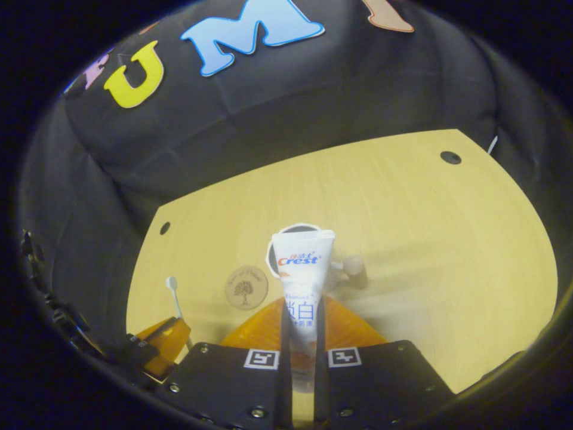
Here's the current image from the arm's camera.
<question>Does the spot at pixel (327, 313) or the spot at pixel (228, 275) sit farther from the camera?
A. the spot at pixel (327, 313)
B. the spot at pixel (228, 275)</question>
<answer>B</answer>
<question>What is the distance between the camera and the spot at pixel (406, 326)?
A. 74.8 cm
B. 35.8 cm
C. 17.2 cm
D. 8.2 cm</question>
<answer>C</answer>
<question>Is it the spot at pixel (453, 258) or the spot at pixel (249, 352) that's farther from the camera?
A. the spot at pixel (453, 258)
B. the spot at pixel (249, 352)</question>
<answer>A</answer>
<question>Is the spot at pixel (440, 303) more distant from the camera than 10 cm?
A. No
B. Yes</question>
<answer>B</answer>
